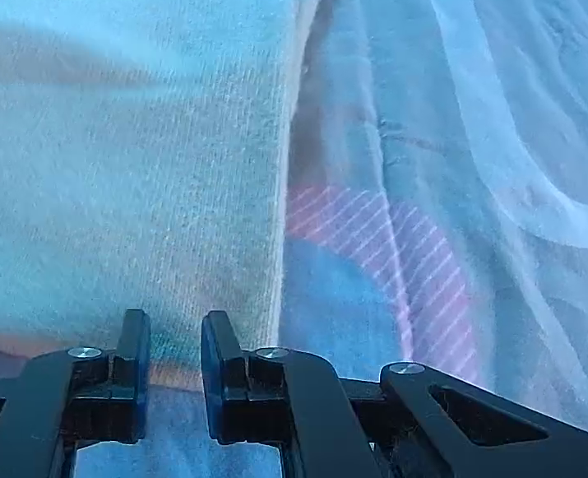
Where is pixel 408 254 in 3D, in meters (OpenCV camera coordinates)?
(0.039, 0.006, 0.205)

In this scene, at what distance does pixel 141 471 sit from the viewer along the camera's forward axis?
0.500ft

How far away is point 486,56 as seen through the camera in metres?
0.282

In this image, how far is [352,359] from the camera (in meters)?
0.179

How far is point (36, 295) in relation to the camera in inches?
6.85

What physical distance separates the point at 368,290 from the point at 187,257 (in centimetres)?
5.8

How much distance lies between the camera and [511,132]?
0.249 meters

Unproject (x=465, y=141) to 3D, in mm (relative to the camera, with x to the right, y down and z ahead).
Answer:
(71, -38, 243)

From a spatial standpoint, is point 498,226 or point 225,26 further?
point 225,26

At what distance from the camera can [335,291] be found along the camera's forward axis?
193mm

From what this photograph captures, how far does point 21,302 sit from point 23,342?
13 millimetres

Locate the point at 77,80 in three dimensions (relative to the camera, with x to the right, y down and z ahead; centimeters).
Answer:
(-8.9, -6.6, 23.8)

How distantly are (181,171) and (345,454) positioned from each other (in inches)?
6.09

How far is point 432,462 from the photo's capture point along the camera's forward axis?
7.1 cm

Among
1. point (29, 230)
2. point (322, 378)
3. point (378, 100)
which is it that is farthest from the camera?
point (378, 100)

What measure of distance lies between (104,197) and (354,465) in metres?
0.155

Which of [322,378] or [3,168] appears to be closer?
[322,378]

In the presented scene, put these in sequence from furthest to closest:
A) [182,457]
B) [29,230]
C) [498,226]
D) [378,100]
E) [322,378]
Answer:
[378,100], [498,226], [29,230], [182,457], [322,378]

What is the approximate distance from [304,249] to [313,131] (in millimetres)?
58

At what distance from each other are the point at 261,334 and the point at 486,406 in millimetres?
97

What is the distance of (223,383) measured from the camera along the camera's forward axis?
99 mm

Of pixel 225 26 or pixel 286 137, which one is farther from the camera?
pixel 225 26

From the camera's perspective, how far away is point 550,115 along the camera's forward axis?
0.853 ft
